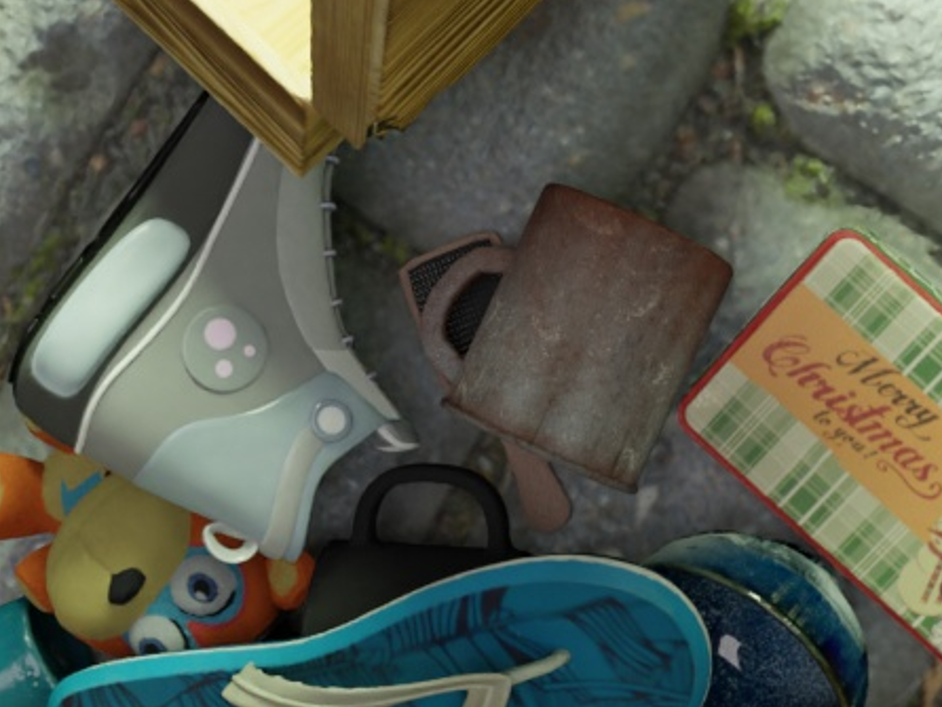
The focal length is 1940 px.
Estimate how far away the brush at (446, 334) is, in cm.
85.4
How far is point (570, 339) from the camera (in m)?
0.763
